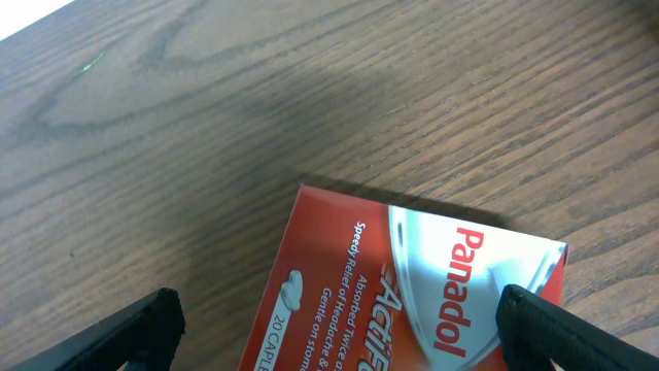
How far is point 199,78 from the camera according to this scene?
0.191m

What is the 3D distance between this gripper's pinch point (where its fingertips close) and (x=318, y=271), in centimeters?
1.4

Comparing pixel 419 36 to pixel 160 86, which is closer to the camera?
pixel 419 36

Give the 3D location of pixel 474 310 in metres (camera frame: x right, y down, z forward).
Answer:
(0.040, 0.035, 0.095)

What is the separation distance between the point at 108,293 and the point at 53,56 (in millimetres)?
177

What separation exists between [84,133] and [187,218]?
94 millimetres

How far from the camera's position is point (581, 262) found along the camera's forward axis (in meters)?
0.122

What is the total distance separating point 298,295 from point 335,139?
80mm

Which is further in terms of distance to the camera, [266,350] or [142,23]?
[142,23]

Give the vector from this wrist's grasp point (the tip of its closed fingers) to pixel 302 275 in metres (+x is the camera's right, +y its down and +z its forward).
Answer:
(-0.009, -0.005, 0.012)

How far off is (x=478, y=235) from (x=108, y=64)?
0.235 m

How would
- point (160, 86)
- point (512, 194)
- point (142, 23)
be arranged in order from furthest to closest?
point (142, 23) → point (160, 86) → point (512, 194)

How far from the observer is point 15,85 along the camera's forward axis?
0.722 feet

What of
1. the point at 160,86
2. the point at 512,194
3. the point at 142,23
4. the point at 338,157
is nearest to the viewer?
the point at 512,194

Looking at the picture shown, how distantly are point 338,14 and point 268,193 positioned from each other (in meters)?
0.111

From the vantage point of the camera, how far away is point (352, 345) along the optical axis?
97mm

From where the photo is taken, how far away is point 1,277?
0.546 feet

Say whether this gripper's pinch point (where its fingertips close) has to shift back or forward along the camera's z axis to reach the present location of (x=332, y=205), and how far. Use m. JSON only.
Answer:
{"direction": "forward", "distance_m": 0.019}

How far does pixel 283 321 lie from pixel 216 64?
15.2 cm

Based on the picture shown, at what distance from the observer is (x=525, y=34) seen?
162 millimetres

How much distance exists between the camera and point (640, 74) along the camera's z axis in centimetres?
14.4

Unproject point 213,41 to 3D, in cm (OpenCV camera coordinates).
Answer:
(-7.1, -8.7, 20.0)

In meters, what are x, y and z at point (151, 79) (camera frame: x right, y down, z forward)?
(-0.108, -0.064, 0.198)

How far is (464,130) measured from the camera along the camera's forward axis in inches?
5.90

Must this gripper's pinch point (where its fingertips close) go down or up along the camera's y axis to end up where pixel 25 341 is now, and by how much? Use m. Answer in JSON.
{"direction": "down", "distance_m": 0.037}

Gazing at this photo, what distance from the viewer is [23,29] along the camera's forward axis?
23.9cm

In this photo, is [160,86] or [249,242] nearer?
[249,242]
